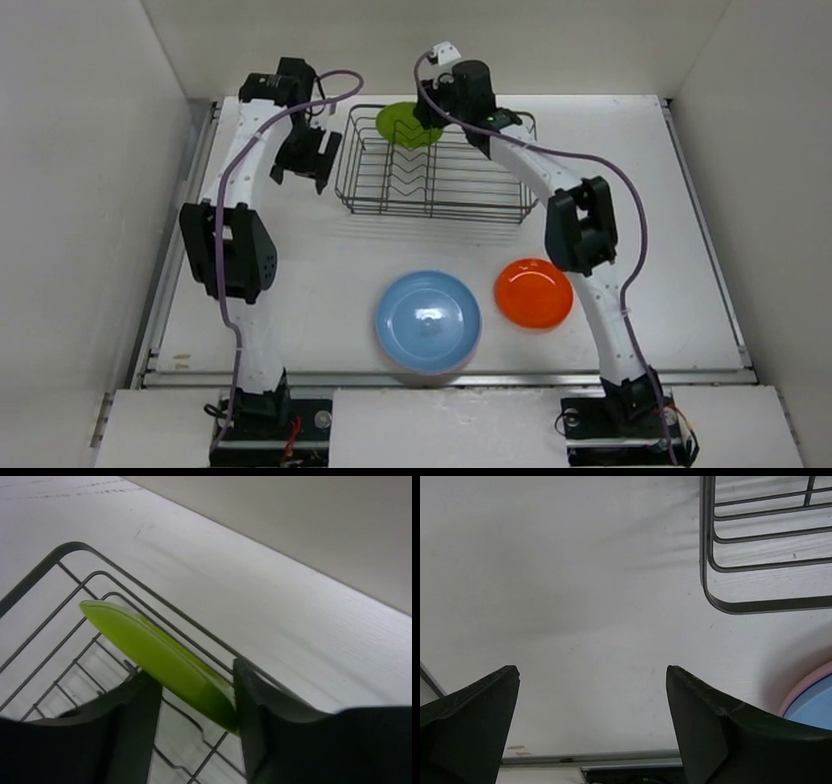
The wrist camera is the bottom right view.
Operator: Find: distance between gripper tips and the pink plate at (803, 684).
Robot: The distance separating the pink plate at (803, 684) from the fingertips is 26.6 centimetres.
